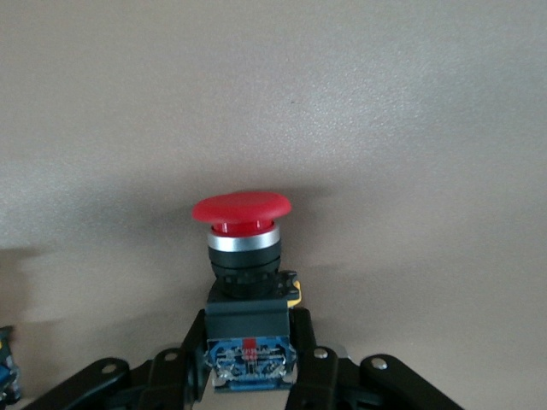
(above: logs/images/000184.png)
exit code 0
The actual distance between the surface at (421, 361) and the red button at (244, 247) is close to 10.7cm.
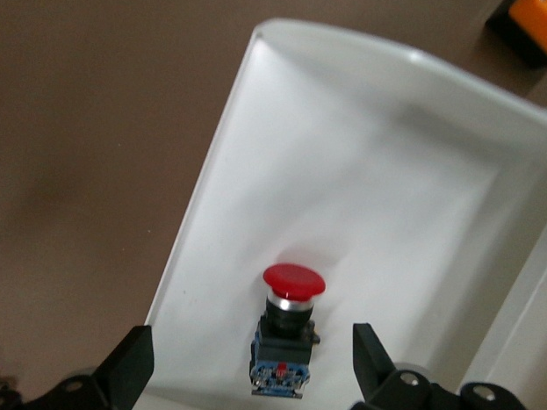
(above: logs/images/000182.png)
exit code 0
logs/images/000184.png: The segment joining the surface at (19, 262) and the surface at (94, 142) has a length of 6.9cm.
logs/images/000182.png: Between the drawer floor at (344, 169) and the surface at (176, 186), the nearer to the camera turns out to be the drawer floor at (344, 169).
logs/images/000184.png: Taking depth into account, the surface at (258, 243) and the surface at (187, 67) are 8.1cm apart.
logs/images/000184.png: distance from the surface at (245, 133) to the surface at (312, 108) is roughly 3.1cm
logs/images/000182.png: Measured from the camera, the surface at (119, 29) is 33.1cm away.
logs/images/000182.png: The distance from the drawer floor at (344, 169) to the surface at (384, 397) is 16.3cm.
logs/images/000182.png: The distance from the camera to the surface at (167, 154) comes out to 35.8cm.
